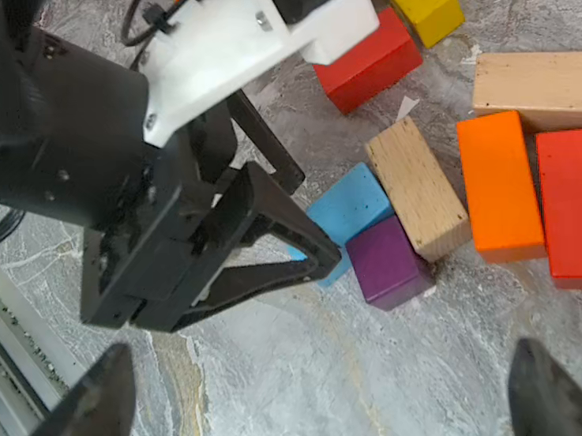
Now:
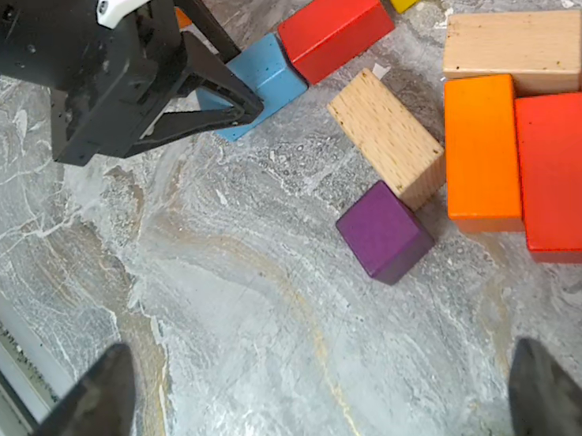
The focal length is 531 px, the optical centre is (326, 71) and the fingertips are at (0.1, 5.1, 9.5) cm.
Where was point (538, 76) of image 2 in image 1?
[564, 113]
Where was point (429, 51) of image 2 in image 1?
[457, 85]
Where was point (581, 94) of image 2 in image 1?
out of view
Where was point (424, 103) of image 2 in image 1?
[452, 134]
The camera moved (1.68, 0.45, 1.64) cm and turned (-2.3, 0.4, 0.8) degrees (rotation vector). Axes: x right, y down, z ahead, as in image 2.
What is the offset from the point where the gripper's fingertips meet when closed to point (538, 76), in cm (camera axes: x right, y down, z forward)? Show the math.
Same point in image 1: (564, 113)
Lens distortion: small
With the camera's turn undone = (564, 113) rotated by (2.3, -0.4, -0.8) degrees = (559, 88)
Disparity in x = 559 - 538 = 21 px
Pixels from centre = 559 - 326 = 233 px
Depth = (focal length · move right - pixels from centre · move ahead) / disparity = (531 · 1.68 - 233 · 1.64) / 21 = (892.08 - 382.12) / 21 = 509.96 / 21 = 24.3 cm
Right of the camera = (x - centre x) · depth / focal length = (538 - 326) · 24.3 / 531 = 9.7 cm
Down from the camera = (y - centre y) · depth / focal length = (76 - 71) · 24.3 / 531 = 0.2 cm
Offset = (right, down, depth) - fingertips = (9.7, 0.2, 24.3) - (0.1, 5.1, 9.5) = (9.6, -4.9, 14.8) cm
Between the fingers? no
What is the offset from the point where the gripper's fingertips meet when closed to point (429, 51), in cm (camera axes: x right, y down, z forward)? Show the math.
Same point in image 1: (457, 85)
Lens distortion: small
With the camera's turn undone = (457, 85) rotated by (2.3, -0.4, -0.8) degrees = (453, 62)
Disparity in x = 453 - 429 = 24 px
Pixels from centre = 453 - 326 = 127 px
Depth = (focal length · move right - pixels from centre · move ahead) / disparity = (531 · 1.68 - 127 · 1.64) / 24 = (892.08 - 208.28) / 24 = 683.8 / 24 = 28.5 cm
Right of the camera = (x - centre x) · depth / focal length = (429 - 326) · 28.5 / 531 = 5.5 cm
Down from the camera = (y - centre y) · depth / focal length = (51 - 71) · 28.5 / 531 = -1.1 cm
Offset = (right, down, depth) - fingertips = (5.5, -1.1, 28.5) - (0.1, 5.1, 9.5) = (5.4, -6.2, 19.0) cm
Between the fingers? no
